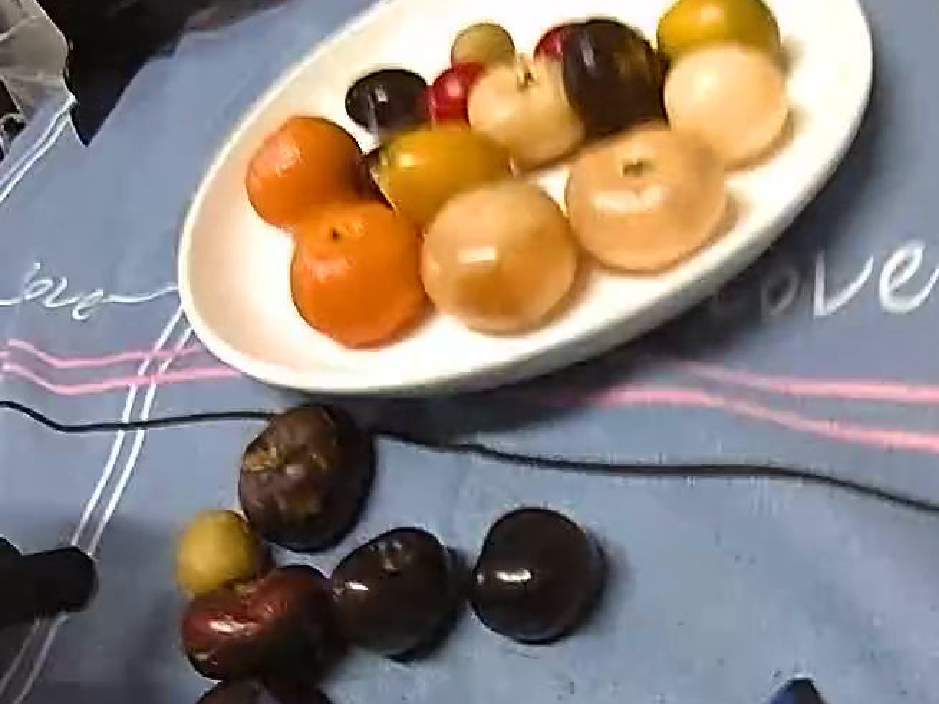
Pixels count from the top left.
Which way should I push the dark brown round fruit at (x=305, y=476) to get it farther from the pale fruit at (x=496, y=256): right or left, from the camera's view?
Left
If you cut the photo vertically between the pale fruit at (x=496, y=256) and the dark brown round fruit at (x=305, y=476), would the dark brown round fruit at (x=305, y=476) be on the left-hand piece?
Yes
